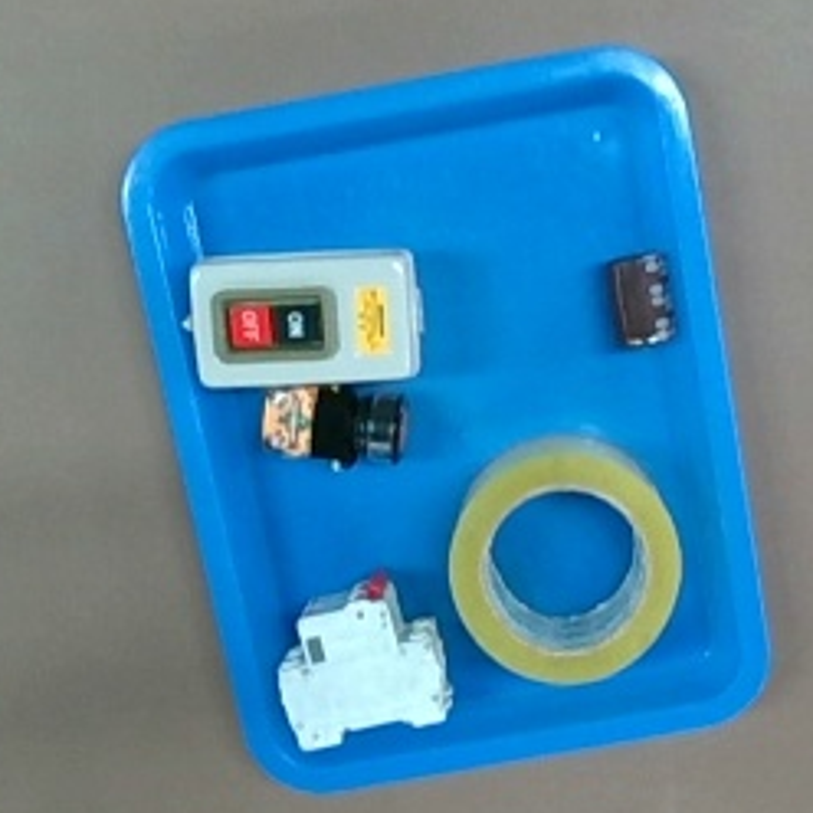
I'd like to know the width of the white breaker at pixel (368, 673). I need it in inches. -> Maybe 3.1in.
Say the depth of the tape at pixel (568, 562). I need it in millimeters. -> It's roughly 653mm from the lens.
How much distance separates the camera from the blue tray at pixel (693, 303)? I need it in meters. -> Estimated at 0.599m.
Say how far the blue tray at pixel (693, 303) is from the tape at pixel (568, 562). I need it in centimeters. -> Approximately 14.9cm.
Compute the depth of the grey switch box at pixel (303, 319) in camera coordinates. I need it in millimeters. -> It's about 571mm away.
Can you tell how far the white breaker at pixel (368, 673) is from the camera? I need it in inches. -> About 24.5in from the camera.
